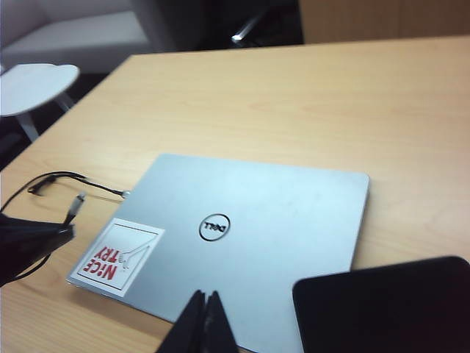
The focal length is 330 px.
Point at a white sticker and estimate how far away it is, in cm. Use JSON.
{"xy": [110, 268], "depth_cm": 40.3}
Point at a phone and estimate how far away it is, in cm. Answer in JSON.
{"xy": [410, 307], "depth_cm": 29.0}
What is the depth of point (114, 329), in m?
0.368
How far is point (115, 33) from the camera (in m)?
2.137
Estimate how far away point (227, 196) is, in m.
0.434
